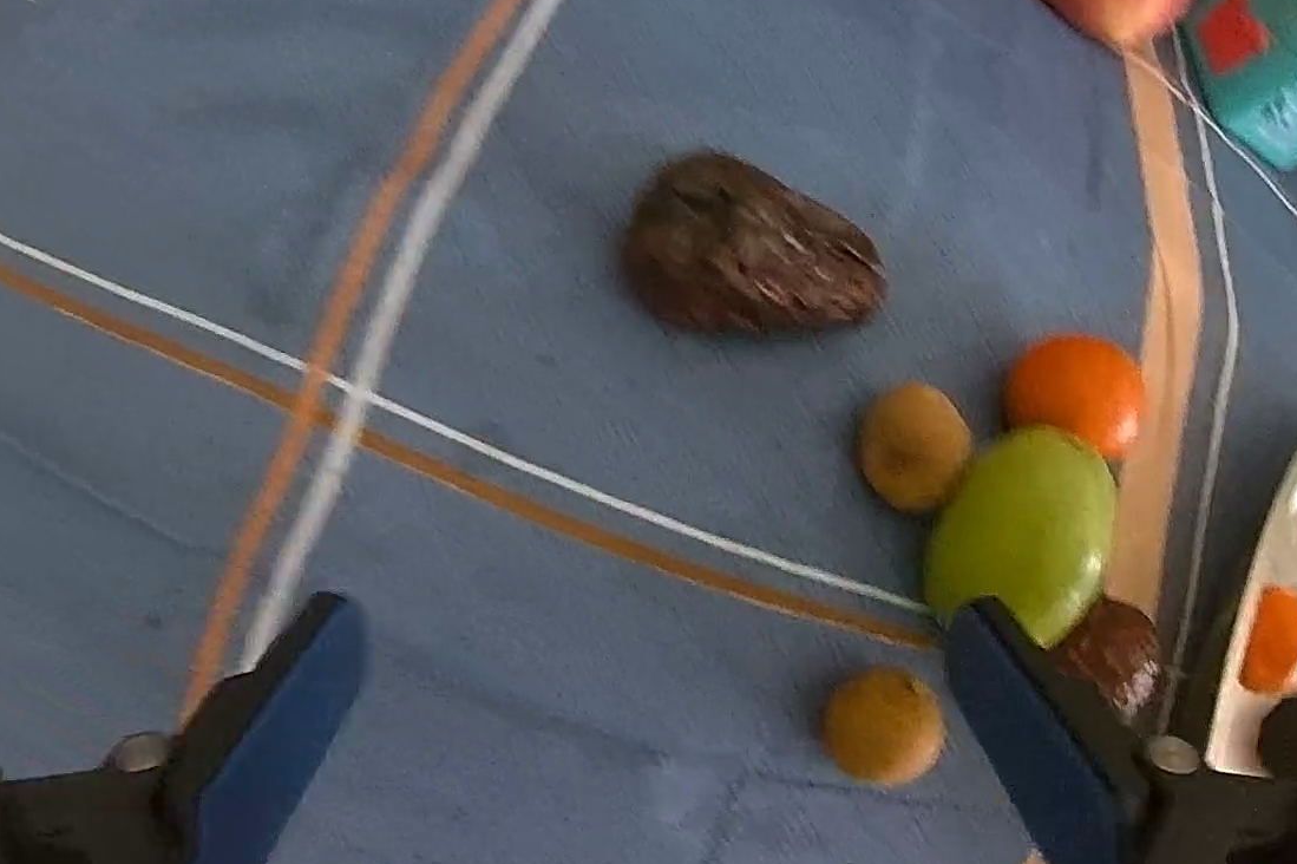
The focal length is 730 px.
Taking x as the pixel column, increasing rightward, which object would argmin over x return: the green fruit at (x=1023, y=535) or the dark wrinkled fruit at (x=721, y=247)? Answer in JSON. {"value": "the dark wrinkled fruit"}
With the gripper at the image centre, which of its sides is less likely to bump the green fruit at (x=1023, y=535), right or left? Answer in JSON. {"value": "left"}
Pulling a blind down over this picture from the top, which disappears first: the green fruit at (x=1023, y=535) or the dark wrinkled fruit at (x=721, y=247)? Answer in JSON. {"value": "the dark wrinkled fruit"}
